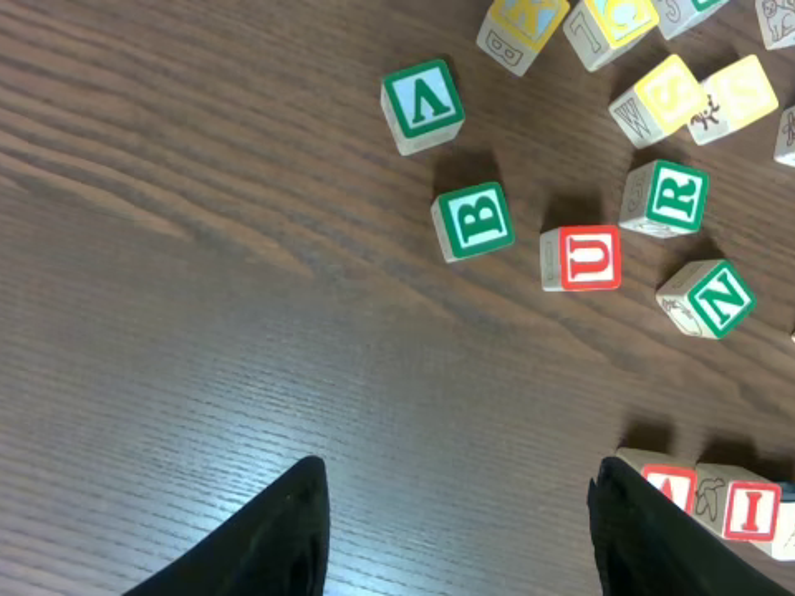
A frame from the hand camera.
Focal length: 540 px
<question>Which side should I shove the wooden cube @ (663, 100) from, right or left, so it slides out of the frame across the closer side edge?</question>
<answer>left</answer>
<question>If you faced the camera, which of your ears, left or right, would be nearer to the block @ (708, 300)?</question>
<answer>left</answer>
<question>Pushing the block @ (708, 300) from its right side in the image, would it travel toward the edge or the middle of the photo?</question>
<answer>the middle</answer>
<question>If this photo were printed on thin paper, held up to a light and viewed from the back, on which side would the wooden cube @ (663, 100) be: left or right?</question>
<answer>left</answer>
